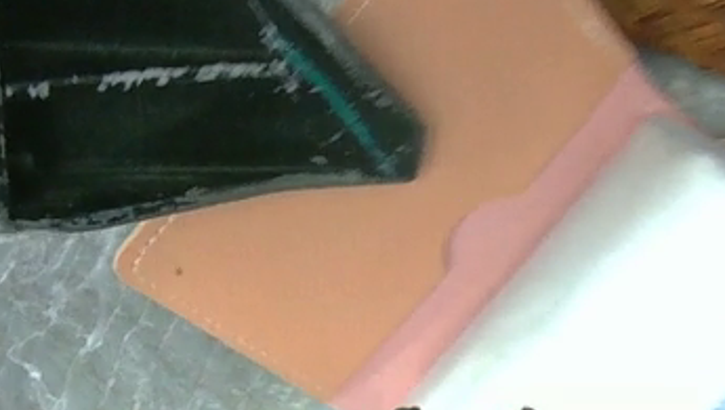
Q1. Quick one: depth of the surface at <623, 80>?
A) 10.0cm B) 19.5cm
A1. B

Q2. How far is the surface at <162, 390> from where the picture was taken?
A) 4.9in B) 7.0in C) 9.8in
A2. C

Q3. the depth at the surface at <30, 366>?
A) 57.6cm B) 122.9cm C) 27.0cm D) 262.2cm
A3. C

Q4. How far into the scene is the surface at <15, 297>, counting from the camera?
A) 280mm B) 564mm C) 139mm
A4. A

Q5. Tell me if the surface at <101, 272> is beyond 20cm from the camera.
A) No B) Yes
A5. B

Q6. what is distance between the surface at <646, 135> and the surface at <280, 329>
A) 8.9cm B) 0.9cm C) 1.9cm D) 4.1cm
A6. A

